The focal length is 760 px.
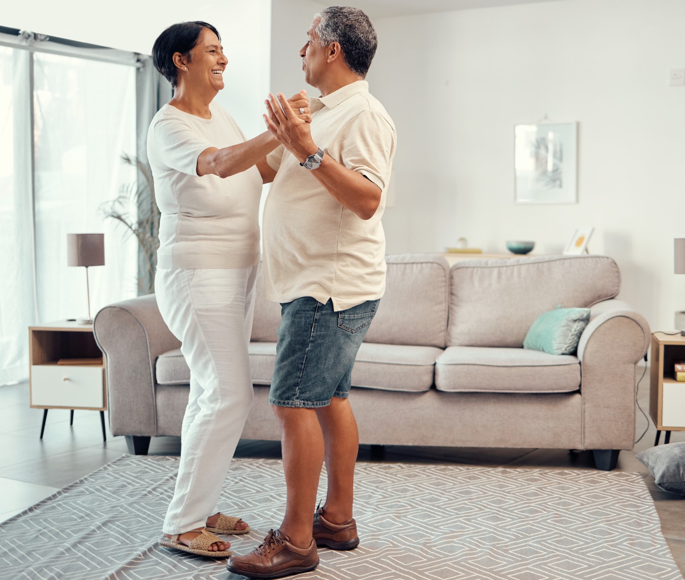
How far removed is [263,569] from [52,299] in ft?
12.6

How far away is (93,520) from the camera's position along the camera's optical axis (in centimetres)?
250

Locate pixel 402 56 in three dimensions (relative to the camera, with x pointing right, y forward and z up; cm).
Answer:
(52, 658, 201)

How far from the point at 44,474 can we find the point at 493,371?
1870 mm

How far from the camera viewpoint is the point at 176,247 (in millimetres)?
2125

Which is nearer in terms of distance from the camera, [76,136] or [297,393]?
[297,393]

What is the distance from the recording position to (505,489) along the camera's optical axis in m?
2.85

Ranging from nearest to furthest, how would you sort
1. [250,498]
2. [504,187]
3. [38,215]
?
[250,498] < [38,215] < [504,187]

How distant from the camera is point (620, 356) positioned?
3.04 meters

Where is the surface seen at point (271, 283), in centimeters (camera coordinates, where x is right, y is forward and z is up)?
(-19, 204, 2)

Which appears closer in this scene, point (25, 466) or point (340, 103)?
point (340, 103)

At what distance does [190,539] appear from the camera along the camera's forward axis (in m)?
2.19

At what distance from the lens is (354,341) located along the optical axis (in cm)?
209

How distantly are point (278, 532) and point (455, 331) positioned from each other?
70.2 inches

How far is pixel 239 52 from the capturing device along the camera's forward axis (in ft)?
19.4

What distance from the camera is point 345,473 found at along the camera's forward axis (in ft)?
7.36

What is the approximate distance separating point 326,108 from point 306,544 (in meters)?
1.19

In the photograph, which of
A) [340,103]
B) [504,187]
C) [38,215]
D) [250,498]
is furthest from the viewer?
[504,187]

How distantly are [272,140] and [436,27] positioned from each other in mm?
5064

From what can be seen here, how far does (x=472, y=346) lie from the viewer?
361 centimetres

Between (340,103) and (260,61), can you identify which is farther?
(260,61)

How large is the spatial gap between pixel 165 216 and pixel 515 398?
1.66 metres

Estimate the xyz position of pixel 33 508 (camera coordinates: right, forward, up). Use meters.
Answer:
(-1.07, 2.62, -0.76)
